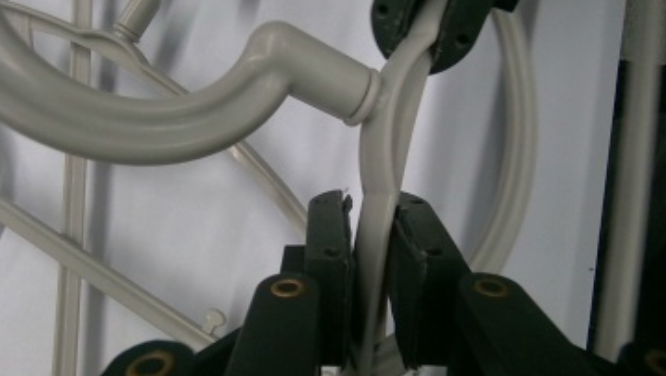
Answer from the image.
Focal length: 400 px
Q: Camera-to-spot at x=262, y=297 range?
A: about 6.8 centimeters
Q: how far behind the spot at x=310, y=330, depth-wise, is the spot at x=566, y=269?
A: about 12.1 centimeters
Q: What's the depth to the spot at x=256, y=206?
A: about 20.0 centimeters
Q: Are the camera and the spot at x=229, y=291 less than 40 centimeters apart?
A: yes
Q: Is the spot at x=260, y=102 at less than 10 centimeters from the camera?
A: yes
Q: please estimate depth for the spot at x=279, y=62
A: about 7.8 centimeters
